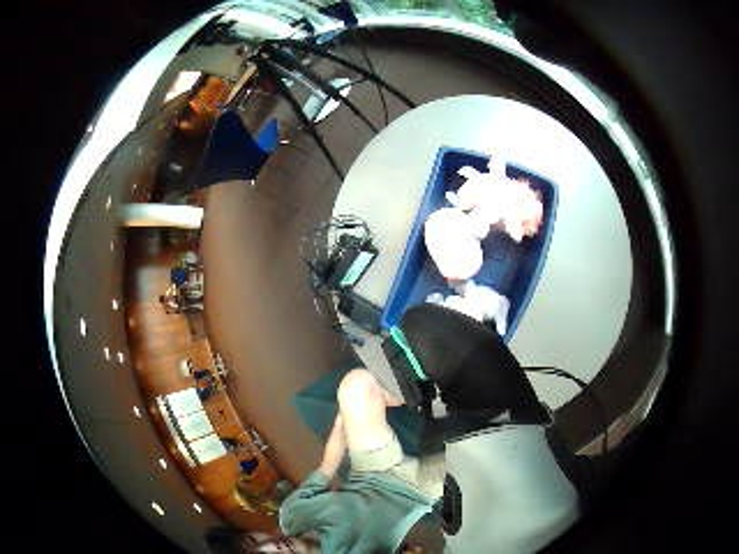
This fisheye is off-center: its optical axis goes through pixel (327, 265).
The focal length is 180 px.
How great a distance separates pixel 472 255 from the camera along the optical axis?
0.265 metres

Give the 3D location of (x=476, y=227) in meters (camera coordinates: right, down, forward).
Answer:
(0.254, -0.065, 0.246)

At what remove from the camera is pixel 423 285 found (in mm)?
401

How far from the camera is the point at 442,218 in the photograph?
11.17 inches

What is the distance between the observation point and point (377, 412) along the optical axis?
398mm

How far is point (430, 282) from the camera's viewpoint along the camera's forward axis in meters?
0.392

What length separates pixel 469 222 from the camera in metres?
0.253

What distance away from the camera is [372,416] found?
0.389 m

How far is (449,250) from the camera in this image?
0.925ft

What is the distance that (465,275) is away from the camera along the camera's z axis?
28.1 cm
